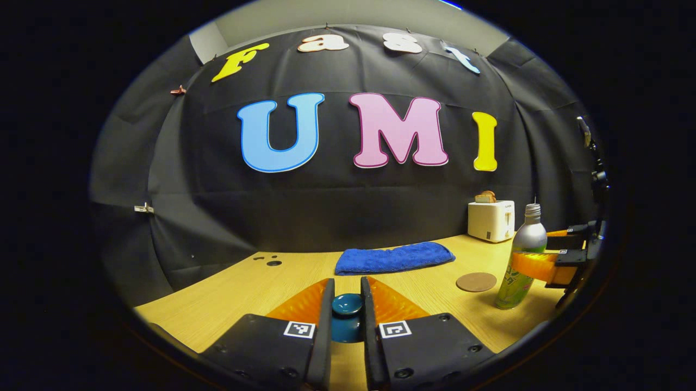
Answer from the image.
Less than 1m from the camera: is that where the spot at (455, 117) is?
yes
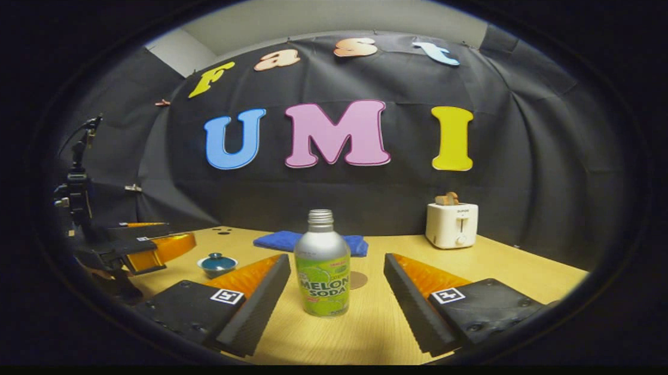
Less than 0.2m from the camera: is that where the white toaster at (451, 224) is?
no
